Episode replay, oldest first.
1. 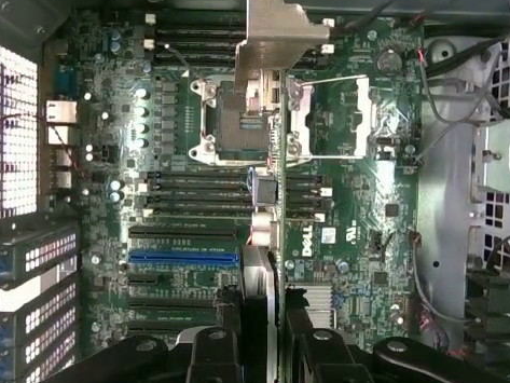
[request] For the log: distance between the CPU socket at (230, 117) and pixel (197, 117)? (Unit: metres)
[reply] It comes to 0.029 m.
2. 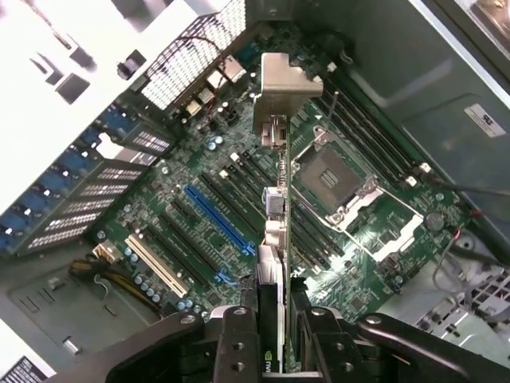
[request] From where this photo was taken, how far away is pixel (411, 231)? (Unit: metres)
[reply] Approximately 0.290 m.
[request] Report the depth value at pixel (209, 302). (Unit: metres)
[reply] Approximately 0.343 m.
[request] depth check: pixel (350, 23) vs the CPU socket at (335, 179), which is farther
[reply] Looks like the CPU socket at (335, 179).
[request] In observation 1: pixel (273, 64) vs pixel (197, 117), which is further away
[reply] Looks like pixel (197, 117).
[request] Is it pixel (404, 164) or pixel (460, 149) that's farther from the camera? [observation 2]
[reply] Farther: pixel (404, 164)
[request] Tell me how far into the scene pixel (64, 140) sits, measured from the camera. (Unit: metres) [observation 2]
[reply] Looks like 0.189 m.
